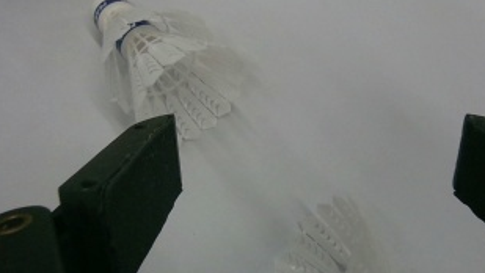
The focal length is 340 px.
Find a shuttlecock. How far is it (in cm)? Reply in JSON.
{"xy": [154, 40], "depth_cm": 17.7}
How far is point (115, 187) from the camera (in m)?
0.066
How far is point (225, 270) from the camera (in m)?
0.167
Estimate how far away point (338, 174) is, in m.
0.202
